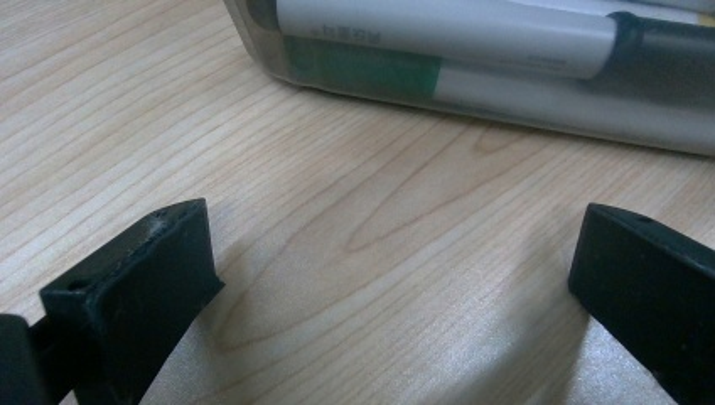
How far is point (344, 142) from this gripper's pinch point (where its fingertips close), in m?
0.030

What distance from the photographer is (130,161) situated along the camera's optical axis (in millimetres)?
113

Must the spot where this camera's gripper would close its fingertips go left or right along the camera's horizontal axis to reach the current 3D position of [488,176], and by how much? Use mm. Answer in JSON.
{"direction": "right", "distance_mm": 31}

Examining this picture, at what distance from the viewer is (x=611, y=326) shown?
77 millimetres

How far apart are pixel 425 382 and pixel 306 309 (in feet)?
0.115

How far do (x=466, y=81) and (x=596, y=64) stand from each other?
0.031 metres

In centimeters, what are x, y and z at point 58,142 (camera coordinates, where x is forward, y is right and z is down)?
(11.5, -9.5, -1.9)

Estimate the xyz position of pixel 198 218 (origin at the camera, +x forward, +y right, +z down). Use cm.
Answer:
(7.7, -3.4, 0.3)

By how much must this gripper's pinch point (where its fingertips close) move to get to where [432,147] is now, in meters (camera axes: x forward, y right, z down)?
(0.003, 0.014, -0.025)

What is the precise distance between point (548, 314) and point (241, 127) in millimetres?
106

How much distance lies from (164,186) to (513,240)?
10.4 cm

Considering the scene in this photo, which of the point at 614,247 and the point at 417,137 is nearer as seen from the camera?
the point at 614,247

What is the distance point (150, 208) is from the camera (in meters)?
0.107

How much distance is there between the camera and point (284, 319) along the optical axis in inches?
3.74

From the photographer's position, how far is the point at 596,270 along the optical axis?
0.080m

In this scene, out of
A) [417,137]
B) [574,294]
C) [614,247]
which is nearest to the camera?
[614,247]

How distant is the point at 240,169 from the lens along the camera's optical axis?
0.112 meters

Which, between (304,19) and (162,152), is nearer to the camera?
(304,19)

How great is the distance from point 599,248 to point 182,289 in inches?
3.46

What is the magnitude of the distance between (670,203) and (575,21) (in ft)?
0.218

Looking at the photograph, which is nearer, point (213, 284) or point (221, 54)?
point (213, 284)

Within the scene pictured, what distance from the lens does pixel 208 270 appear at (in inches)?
3.21

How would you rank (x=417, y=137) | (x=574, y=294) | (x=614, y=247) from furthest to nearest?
1. (x=417, y=137)
2. (x=574, y=294)
3. (x=614, y=247)

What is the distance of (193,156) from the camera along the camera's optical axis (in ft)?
0.374

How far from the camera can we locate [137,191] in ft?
0.357

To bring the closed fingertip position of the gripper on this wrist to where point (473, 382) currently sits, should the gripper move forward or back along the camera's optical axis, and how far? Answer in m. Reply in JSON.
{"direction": "back", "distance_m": 0.024}

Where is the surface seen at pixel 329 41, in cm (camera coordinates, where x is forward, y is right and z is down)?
(9.8, -0.8, -4.3)
